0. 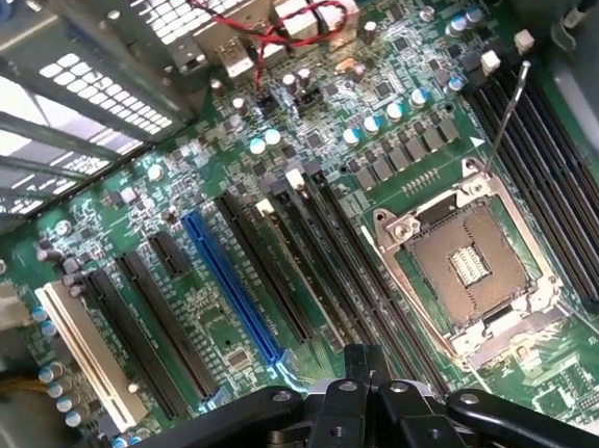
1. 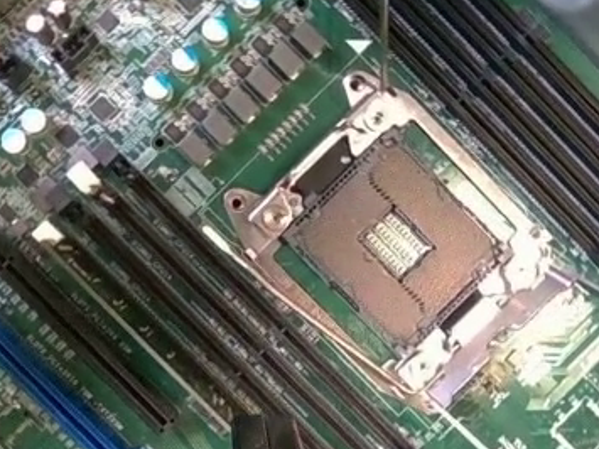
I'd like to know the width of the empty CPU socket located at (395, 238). 5.9 centimetres
